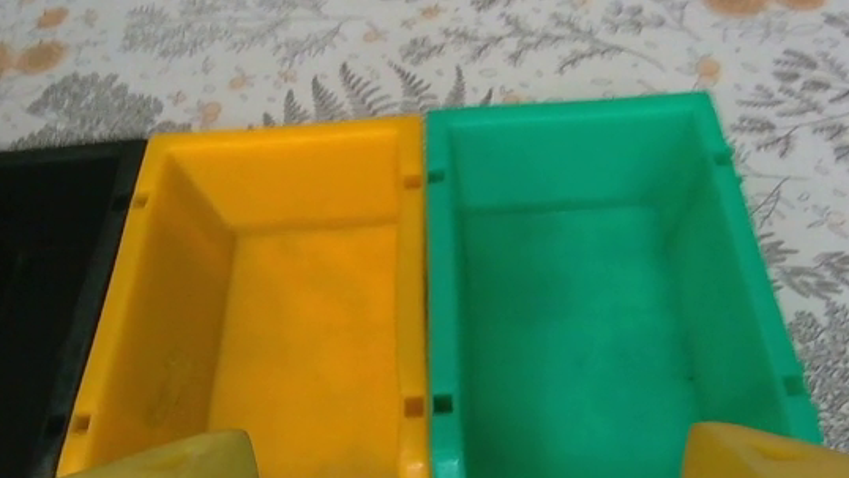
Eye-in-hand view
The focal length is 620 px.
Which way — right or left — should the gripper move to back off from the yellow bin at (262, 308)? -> right
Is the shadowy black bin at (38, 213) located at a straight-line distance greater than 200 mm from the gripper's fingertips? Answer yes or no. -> Yes
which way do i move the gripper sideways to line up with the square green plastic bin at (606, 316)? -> right
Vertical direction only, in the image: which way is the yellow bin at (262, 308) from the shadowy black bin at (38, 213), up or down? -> down
